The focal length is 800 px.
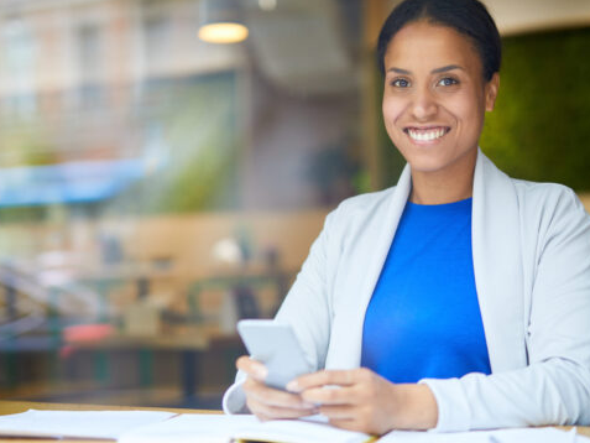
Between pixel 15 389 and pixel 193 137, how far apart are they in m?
3.71

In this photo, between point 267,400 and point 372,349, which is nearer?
point 267,400

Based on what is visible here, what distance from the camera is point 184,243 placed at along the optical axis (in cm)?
848

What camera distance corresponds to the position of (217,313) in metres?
4.21

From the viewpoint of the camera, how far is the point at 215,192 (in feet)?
27.6

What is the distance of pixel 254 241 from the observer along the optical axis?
8.15 metres

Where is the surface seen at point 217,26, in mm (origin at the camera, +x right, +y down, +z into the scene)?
(-669, -1674, 6873)

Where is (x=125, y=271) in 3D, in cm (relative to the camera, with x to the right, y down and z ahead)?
(-174, 52, 821)

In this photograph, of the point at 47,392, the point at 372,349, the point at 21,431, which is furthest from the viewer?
the point at 47,392

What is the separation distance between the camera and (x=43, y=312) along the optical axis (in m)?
7.22

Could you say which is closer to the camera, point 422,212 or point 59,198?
point 422,212

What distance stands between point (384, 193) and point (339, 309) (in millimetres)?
264

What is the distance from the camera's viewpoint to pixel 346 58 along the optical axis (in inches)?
307

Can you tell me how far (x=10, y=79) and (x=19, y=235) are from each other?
70.1 inches

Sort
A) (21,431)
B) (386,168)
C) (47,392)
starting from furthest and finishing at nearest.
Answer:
1. (386,168)
2. (47,392)
3. (21,431)

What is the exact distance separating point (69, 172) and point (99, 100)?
86 centimetres

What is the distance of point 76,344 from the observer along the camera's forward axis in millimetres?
6276

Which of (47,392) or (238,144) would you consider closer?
(47,392)

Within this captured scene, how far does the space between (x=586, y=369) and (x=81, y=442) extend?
667 millimetres

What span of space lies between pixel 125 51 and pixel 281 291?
3873 millimetres

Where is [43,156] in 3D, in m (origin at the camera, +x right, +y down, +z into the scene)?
(-2.76, -0.71, 8.80)

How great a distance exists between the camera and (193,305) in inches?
211

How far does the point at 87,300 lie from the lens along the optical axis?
8.04 metres
